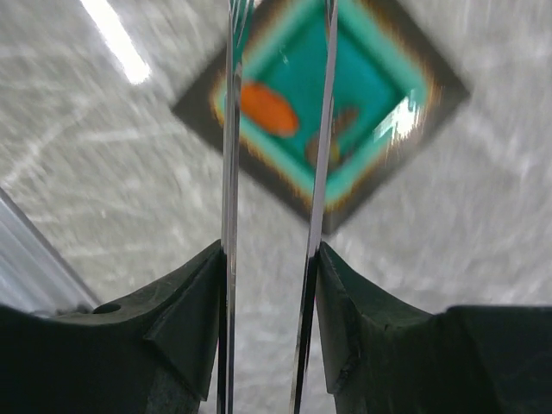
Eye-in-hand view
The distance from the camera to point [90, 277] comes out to 392 millimeters.
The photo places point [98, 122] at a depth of 332 millimeters.
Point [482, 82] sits 340 millimeters from the camera.
